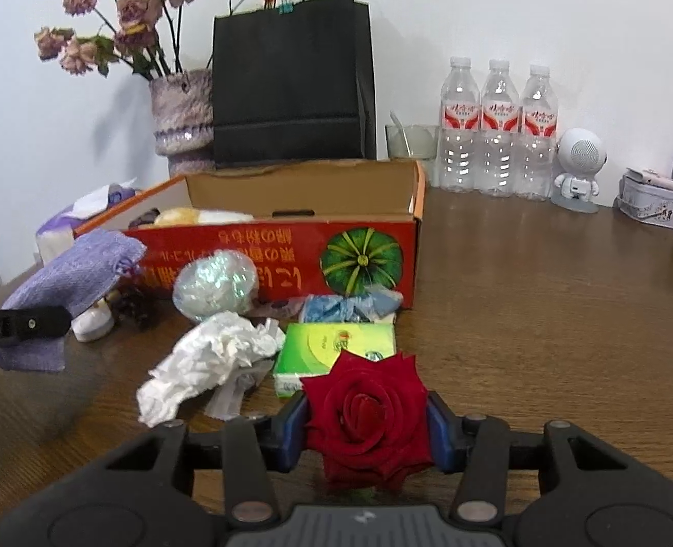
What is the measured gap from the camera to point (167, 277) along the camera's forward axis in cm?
31.5

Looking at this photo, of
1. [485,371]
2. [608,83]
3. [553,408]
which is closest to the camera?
[553,408]

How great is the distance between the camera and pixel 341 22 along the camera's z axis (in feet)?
1.536

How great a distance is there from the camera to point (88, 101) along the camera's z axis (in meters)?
0.771

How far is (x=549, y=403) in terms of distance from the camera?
185mm

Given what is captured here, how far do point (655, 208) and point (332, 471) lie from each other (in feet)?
2.142

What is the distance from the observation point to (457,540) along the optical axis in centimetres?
4.4

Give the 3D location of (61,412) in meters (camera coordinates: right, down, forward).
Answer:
(-0.193, 0.089, 0.200)

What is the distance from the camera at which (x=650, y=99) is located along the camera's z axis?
449 mm

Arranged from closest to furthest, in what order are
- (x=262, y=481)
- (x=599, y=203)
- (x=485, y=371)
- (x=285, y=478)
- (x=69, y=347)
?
(x=262, y=481)
(x=285, y=478)
(x=485, y=371)
(x=69, y=347)
(x=599, y=203)

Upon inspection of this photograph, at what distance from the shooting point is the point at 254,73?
54.6 cm

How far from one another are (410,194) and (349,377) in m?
0.379

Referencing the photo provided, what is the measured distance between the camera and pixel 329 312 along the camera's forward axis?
10.17 inches

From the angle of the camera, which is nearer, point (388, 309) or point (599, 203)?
point (388, 309)

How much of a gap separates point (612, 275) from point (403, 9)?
20.71 inches

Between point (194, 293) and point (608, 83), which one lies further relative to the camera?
point (608, 83)

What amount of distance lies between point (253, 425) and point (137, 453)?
0.032 meters

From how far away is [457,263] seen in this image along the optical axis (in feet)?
1.169

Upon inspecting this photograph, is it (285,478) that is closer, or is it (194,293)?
(285,478)

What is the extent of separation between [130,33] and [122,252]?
46.3 cm

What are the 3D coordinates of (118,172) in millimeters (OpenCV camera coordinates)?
(-557, -266, 838)

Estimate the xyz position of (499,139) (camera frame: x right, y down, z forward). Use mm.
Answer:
(250, -217, 536)

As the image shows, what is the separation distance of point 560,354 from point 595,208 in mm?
436
